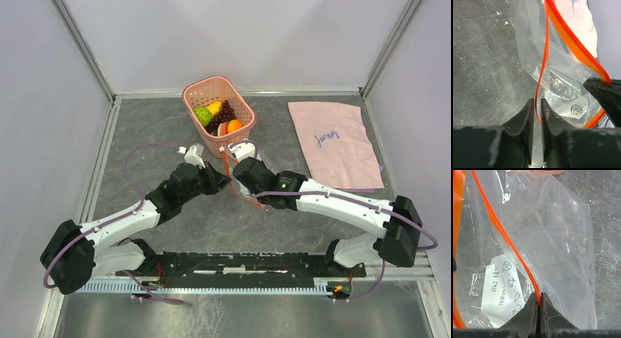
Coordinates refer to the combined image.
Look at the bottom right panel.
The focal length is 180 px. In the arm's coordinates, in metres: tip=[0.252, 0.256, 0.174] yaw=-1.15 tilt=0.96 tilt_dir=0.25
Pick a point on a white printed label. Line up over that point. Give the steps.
White printed label: at (497, 289)
Spot straight below the gripper: (516, 288)
Offset right in the picture ≈ -0.032 m
Offset up in the picture ≈ -0.002 m
Picture right, in the arm's axes = (cos(yaw), sin(yaw)) = (cos(-1.15), sin(-1.15)) = (0.408, -0.913)
Picture up, in the arm's axes = (-sin(yaw), cos(yaw)) = (0.913, 0.408)
Move = offset right × picture right + offset up × picture up = -0.032 × (0.408, -0.913) + (-0.002) × (0.913, 0.408) = (-0.015, 0.028) m
Goal = tip + move = (0.252, 0.256) + (-0.015, 0.028) = (0.237, 0.284) m
Distance to move = √((-0.015)² + 0.028²) = 0.032 m
Lined up to begin with (within 0.02 m)? 0.032 ≥ 0.02, so no
